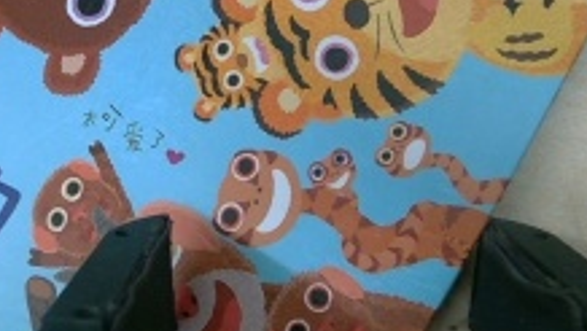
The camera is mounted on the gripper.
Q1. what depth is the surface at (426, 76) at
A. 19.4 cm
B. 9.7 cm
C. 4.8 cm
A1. B.

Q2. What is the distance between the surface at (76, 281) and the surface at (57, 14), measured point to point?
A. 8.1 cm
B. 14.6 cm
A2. A.

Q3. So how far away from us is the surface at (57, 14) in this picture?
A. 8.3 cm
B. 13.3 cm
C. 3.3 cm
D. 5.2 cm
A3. B.

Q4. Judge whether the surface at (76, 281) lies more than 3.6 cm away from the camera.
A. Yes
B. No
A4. A.

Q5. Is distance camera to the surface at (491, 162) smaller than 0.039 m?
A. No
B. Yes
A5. A.

